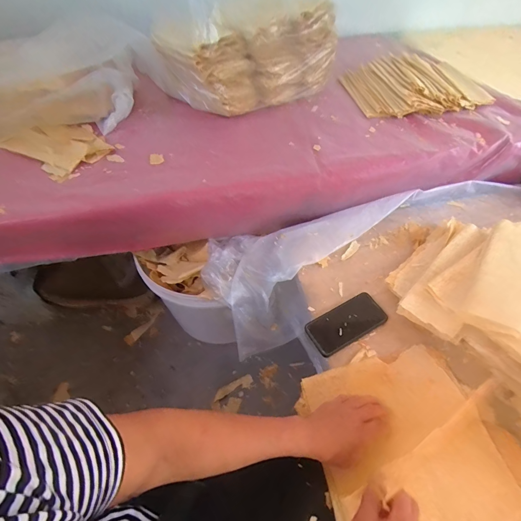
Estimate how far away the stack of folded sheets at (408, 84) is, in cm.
91.3
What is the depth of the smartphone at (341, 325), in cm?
64.4
